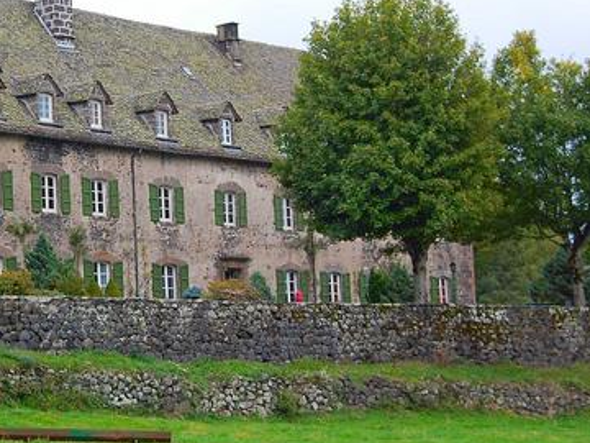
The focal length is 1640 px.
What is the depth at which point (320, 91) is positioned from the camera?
49.3m

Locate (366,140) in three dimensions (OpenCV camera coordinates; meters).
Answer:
(2.05, -2.35, 47.81)

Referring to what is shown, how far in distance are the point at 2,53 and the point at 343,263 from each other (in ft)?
52.4

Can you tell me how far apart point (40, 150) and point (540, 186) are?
57.2 ft

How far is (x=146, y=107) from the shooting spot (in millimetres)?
55365

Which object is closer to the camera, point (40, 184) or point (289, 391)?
point (289, 391)

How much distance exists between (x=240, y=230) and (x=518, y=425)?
20.4 metres

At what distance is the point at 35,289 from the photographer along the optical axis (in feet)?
129

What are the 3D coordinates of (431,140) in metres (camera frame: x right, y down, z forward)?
(3.88, -2.31, 47.24)

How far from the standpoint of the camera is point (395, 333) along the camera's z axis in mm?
42782

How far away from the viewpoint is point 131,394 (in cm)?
3507

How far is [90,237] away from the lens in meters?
52.4

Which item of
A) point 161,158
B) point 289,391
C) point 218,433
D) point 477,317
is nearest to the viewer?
point 218,433

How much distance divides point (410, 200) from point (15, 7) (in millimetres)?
17586

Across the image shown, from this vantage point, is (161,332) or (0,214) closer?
(161,332)

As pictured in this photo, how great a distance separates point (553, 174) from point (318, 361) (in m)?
18.9

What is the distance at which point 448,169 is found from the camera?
4765cm

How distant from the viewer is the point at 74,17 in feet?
195

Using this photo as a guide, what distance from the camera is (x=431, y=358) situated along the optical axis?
1705 inches

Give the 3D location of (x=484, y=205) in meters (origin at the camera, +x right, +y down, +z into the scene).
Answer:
(5.55, -0.46, 48.99)

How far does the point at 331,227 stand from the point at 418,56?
566 cm

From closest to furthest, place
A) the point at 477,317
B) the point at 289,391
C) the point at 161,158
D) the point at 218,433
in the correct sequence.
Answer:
the point at 218,433 → the point at 289,391 → the point at 477,317 → the point at 161,158
